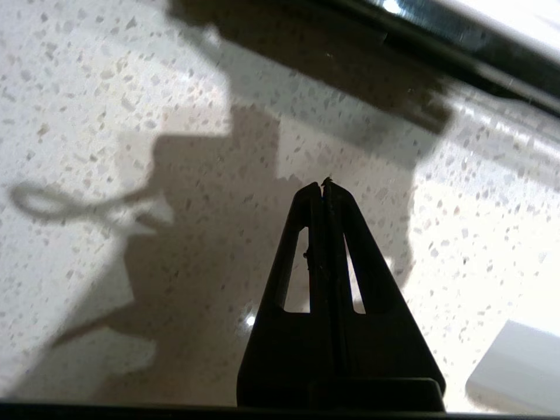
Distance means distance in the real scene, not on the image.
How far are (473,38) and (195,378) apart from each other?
8.06 inches

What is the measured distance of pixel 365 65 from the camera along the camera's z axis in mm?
158

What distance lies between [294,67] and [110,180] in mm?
99

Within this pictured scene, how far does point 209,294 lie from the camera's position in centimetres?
19.5

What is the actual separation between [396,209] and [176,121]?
0.11 m

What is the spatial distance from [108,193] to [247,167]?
0.220 ft

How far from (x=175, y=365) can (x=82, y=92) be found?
14.6 centimetres

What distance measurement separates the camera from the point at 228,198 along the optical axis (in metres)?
0.18

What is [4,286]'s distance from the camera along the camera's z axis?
19.8cm

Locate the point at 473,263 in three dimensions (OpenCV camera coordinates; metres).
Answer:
(0.092, 0.026, 0.178)

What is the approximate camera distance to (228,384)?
21.2 cm

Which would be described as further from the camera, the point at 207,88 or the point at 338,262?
the point at 207,88

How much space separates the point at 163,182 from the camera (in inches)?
7.02

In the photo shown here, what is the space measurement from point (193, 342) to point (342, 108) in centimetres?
14.2

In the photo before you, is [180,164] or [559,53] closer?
[559,53]

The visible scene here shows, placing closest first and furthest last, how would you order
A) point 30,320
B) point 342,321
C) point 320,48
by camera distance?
point 342,321 → point 320,48 → point 30,320

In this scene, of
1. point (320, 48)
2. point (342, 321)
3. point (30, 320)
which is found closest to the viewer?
point (342, 321)

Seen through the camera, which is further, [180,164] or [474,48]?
[180,164]

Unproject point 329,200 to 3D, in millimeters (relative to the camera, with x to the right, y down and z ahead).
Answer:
(15, -3, 118)

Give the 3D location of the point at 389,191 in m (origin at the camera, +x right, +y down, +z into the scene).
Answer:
(0.050, -0.009, 0.172)

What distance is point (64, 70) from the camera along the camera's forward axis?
16.8 cm

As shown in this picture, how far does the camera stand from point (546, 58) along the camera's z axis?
0.09m

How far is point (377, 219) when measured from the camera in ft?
0.58
